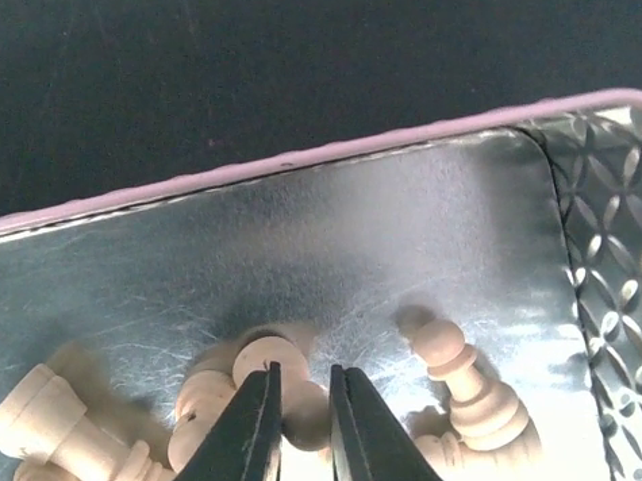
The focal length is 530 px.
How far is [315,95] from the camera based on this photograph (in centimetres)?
12.4

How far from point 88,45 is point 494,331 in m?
0.12

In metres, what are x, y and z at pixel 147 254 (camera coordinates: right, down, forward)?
(-0.041, 0.003, 0.123)

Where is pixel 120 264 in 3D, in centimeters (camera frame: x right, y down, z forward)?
(-4.7, 0.6, 12.2)

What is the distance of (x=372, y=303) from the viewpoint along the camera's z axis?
12.8cm

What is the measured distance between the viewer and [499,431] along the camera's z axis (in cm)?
11.7

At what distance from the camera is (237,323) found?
126 millimetres

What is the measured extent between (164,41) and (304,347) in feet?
0.26

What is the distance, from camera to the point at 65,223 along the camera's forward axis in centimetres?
12.0

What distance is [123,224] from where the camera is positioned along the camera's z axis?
0.12 metres

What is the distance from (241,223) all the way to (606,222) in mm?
79

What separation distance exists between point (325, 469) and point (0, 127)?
0.368 ft

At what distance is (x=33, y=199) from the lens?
12.1cm

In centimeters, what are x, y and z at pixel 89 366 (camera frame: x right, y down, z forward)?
(-5.5, 3.0, 12.4)

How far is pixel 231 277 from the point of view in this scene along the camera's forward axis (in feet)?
0.41

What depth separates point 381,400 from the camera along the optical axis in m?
0.08

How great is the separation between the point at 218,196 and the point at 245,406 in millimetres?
59

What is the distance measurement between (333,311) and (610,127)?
2.72 inches
